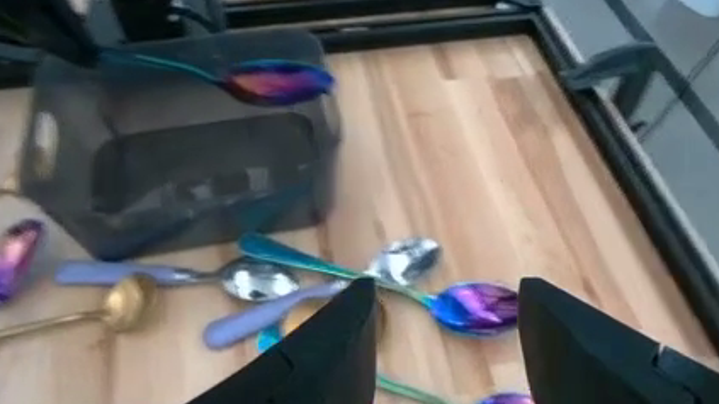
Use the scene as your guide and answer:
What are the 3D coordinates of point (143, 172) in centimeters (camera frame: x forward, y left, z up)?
(43.6, 16.4, 2.3)

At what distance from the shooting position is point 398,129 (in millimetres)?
487

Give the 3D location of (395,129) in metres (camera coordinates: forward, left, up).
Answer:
(0.487, -0.032, 0.064)

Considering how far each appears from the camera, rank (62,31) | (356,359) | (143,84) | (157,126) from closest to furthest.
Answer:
(356,359), (62,31), (143,84), (157,126)

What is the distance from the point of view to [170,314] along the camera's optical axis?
1.249ft

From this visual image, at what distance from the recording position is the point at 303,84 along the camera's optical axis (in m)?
0.371

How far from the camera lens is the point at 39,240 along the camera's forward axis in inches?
15.42

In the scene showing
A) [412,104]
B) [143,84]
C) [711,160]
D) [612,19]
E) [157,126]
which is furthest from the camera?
[612,19]

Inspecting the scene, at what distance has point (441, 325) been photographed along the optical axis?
1.229ft

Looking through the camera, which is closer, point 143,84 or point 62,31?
point 62,31

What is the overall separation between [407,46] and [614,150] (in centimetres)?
22.8

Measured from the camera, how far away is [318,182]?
38.3 centimetres

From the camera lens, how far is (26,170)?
1.054ft

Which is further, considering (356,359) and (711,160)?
(711,160)

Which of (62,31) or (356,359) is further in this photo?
(62,31)

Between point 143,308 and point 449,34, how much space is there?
38.3 cm

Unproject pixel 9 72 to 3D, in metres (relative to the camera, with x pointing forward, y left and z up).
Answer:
(0.503, 0.303, 0.113)

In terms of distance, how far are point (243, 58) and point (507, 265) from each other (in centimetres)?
25.5

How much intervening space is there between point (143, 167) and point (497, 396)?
0.310m

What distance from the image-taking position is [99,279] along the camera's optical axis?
1.279 ft

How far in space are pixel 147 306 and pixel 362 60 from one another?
0.303 meters

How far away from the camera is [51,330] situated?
1.230 feet

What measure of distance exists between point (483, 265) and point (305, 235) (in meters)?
0.135
